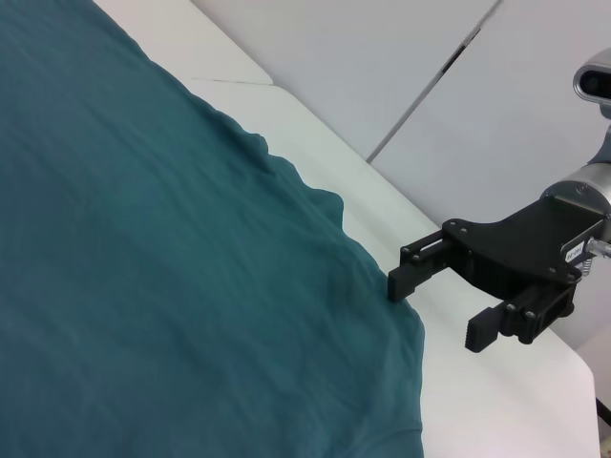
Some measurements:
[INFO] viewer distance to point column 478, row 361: 56.0 cm
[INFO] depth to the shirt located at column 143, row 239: 38.0 cm
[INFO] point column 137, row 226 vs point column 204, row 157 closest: point column 137, row 226
